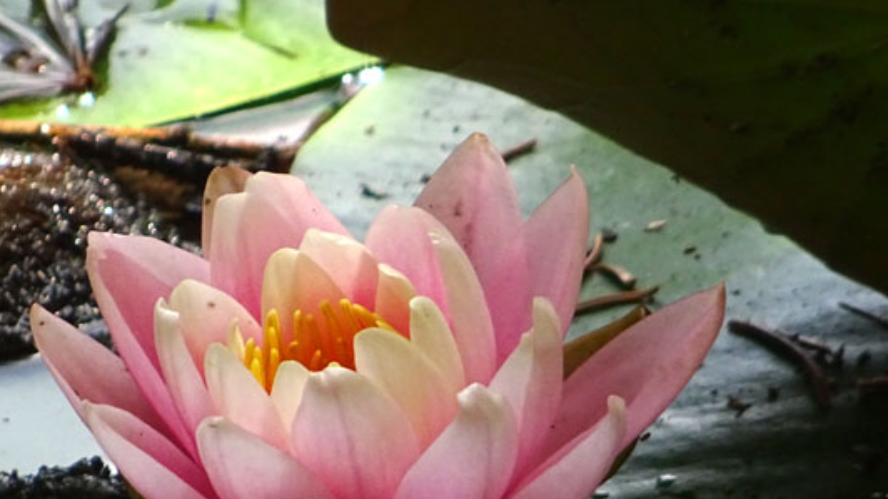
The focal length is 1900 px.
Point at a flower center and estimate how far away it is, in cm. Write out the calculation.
Pixel: (309, 339)
Opposite edges: (244, 361), (381, 317)
Apparent span = √((381 - 244)² + (361 - 317)²) = 144 px
Physical span ≈ 2.2 cm
Depth = focal length × physical span / apparent span = 1900 × 2.2 / 144 = 29.0 cm
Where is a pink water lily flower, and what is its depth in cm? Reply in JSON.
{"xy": [371, 423], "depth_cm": 26.0}
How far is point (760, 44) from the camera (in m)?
0.330
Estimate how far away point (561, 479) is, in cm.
26.3
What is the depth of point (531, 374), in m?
0.266
